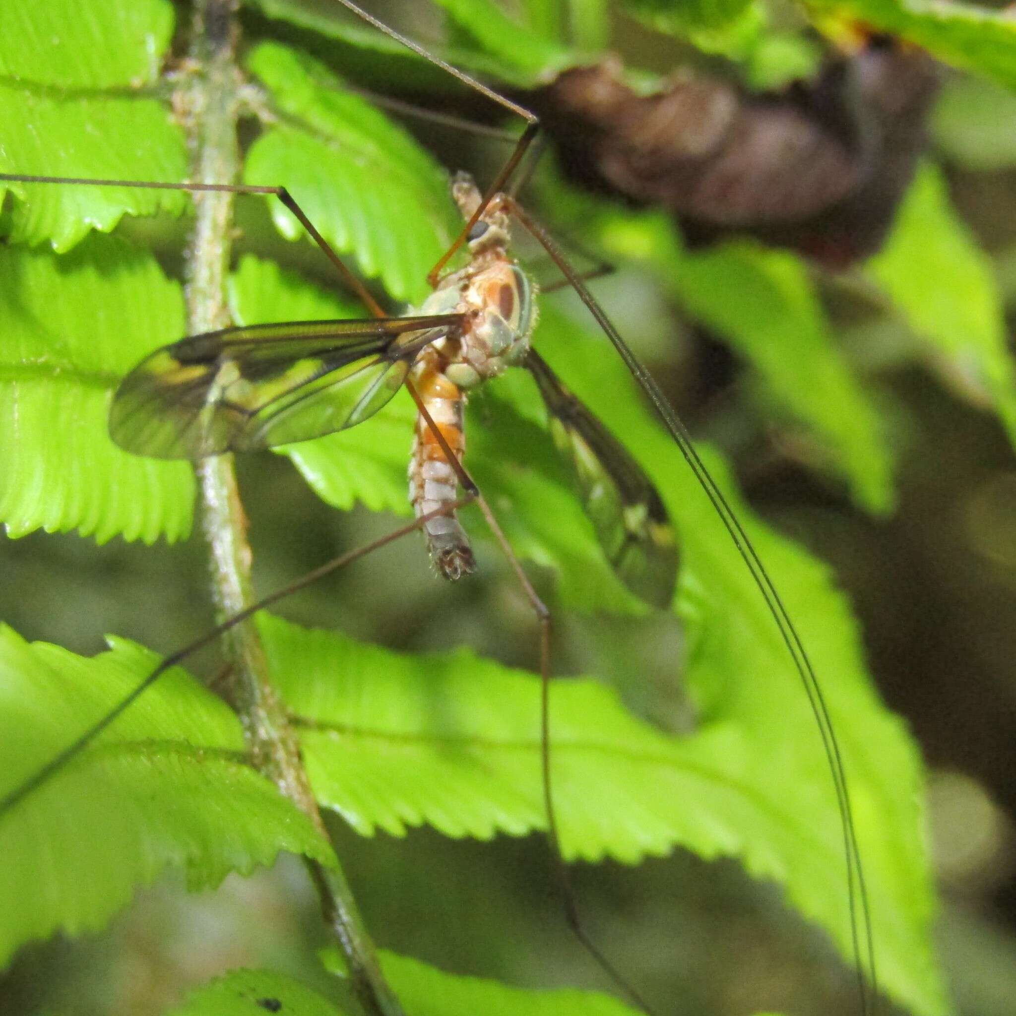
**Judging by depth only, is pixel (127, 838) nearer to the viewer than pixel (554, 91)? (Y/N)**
Y.

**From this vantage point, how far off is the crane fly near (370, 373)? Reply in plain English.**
The distance between the lens and the crane fly near (370, 373) is 7.9cm.

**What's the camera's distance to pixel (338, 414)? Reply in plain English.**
Measured from the camera, pixel (338, 414) is 7.8cm away.

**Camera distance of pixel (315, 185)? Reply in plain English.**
Seen from the camera, pixel (315, 185) lies at a depth of 8.1cm.

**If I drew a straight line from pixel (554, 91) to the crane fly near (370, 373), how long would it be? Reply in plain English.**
The vector from pixel (554, 91) to the crane fly near (370, 373) has a length of 2.3cm.

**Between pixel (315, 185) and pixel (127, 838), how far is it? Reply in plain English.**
Measured in 3D, the distance from pixel (127, 838) to pixel (315, 185) is 3.5cm.

